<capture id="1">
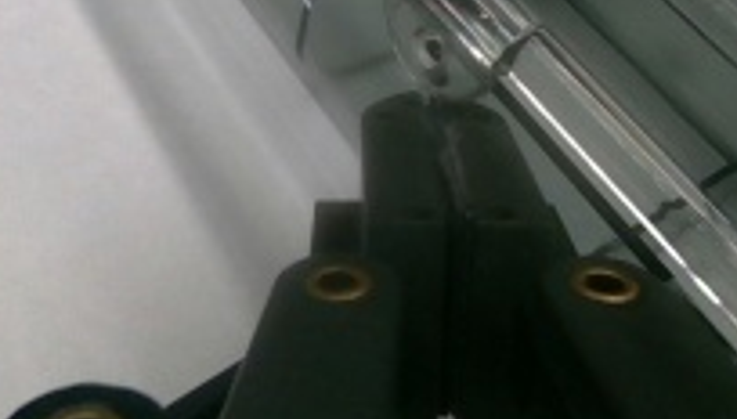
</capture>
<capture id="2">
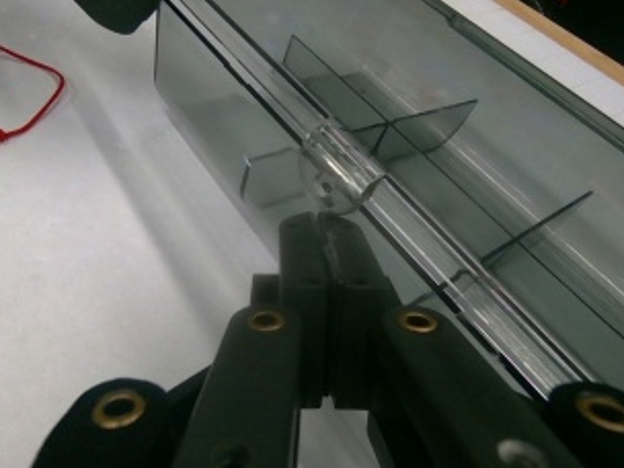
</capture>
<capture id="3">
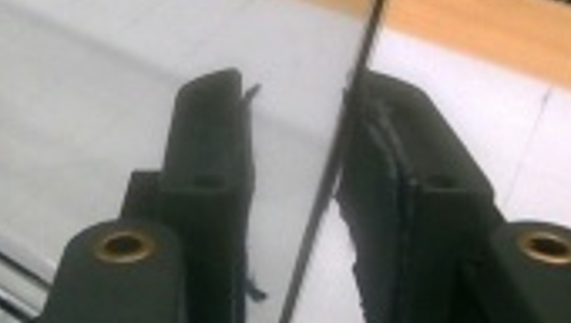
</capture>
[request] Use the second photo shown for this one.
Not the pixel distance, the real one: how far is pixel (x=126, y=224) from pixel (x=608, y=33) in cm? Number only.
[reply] 181.5
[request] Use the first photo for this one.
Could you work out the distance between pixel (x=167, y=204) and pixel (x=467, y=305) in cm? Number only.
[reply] 6.8
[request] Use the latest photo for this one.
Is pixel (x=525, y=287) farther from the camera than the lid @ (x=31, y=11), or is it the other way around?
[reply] lid @ (x=31, y=11)
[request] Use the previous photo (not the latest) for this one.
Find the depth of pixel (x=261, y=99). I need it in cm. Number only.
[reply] 10.1
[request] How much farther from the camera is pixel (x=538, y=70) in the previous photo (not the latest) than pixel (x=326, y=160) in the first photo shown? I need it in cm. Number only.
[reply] 3.5
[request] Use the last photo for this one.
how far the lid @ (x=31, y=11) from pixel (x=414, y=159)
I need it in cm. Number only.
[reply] 7.1
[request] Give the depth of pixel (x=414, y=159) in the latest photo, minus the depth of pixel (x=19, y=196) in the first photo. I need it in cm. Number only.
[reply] -4.2
